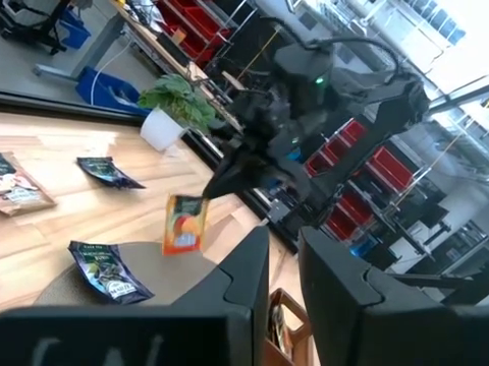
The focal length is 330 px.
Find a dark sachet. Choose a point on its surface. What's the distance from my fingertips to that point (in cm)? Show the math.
Where the fingertips would meet: at (284, 243), depth ≈ 11.0 cm
Dark sachet: at (99, 167), depth ≈ 43.5 cm
Forward = object depth - fingertip depth = 43.5 - 11.0 = 32.5 cm
Right of the fingertips ≈ -21.5 cm
Down from the fingertips ≈ -4.4 cm
Straight-line distance = √(forward² + right² + down²) = √(32.5² + (-21.5)² + (-4.4)²) = 39.2 cm
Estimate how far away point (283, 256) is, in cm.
69.7
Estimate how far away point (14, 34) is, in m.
2.487
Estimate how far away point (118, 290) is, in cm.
29.0
